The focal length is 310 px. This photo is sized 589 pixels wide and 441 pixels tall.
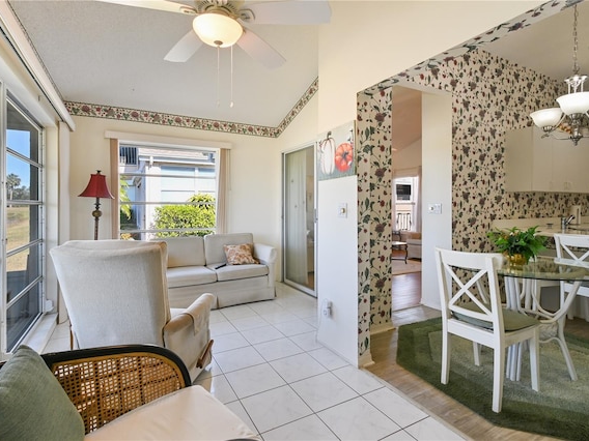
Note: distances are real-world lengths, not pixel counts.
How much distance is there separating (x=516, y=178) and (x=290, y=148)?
9.96 feet

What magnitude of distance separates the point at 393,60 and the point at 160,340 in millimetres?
2209

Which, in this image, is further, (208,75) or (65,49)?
(208,75)

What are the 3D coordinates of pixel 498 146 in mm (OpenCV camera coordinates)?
(2528, -918, 3776)

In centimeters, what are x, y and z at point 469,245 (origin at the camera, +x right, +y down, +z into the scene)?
(204, 30, 356)

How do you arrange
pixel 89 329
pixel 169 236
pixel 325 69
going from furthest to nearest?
pixel 169 236 > pixel 325 69 > pixel 89 329

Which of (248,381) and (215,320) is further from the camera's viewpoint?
(215,320)

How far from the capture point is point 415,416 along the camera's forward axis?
1.81 metres

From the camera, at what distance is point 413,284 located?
4.90 meters

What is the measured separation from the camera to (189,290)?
147 inches

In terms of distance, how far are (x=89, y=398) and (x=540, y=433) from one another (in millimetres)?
2235

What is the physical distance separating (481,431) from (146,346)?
1.81m

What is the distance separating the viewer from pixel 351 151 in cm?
241

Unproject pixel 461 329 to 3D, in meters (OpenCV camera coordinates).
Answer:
(1.11, 0.72, 2.02)

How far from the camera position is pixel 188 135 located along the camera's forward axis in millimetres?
4588

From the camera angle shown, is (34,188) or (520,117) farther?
(520,117)

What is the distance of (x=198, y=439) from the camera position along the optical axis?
1.10 meters

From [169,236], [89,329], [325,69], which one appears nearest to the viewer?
[89,329]

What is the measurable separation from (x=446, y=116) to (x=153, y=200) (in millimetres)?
4040

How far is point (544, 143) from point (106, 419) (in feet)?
15.9

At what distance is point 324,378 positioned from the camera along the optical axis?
225 centimetres

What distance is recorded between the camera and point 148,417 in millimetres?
1248

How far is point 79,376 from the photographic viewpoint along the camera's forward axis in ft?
4.30
